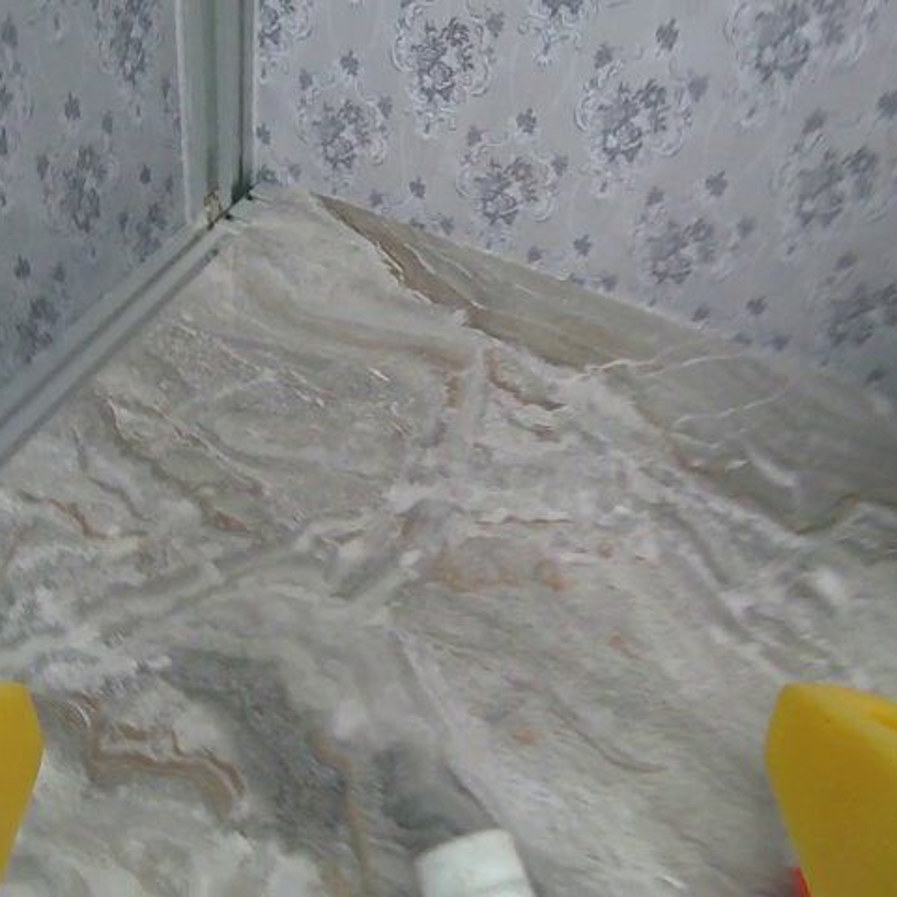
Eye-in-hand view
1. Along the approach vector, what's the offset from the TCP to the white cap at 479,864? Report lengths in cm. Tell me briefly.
Roughly 7.0 centimeters ahead of the tips.
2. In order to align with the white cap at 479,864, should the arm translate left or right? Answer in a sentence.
Pretty sure it's right.
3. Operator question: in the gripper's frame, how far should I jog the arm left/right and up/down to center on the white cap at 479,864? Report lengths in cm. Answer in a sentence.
Go 2.4 centimeters to the right and 12.8 centimeters down.
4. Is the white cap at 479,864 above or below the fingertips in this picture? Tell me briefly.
The white cap at 479,864 appears below the fingertips in the picture.
